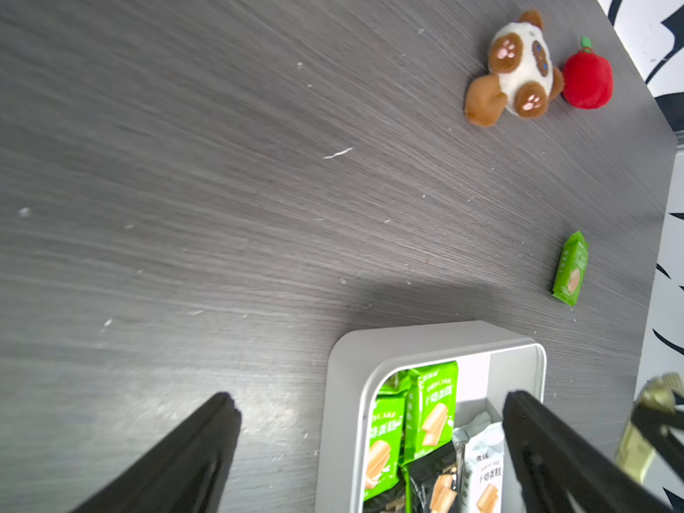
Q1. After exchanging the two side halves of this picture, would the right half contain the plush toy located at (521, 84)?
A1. no

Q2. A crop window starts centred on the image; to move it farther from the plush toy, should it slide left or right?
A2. left

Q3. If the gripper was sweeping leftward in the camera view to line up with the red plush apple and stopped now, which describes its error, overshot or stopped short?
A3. overshot

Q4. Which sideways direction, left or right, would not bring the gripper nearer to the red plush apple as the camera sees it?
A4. left

